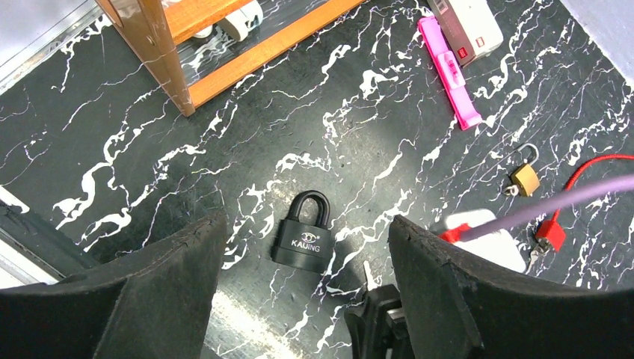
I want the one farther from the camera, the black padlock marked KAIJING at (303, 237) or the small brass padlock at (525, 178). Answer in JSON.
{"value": "small brass padlock"}
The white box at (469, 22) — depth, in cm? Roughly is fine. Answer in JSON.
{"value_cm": 41}
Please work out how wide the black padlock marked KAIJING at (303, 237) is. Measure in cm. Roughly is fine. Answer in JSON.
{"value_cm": 6}
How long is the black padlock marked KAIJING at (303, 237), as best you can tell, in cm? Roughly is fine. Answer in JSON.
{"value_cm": 9}
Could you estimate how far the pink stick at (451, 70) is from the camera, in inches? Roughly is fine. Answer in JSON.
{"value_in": 17}
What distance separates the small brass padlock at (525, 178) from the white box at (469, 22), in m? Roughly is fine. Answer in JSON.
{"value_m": 0.22}
